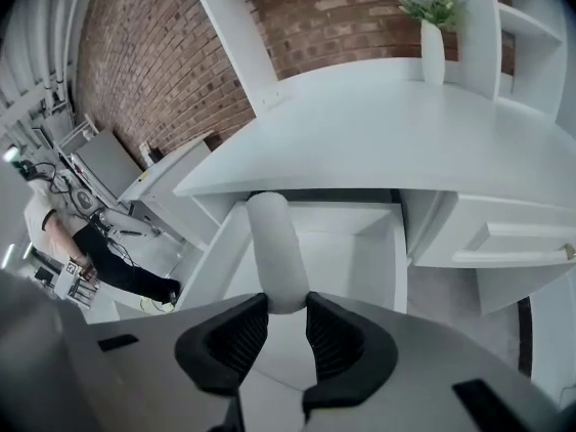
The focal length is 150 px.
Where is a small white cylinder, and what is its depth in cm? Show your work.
Pixel: (273, 249)
Endpoints: (254, 258), (299, 247)
Size in pixels = sqrt((299 - 254)^2 + (258 - 247)^2) = 46 px
Real size ≈ 3.4 cm
Depth = focal length * real size / size in pixels = 150 * 3.4 / 46 = 11.1 cm
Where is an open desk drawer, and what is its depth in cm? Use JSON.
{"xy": [359, 264], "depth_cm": 25.0}
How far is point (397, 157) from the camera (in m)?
0.136
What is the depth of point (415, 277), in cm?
25.2
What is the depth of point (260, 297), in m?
0.098
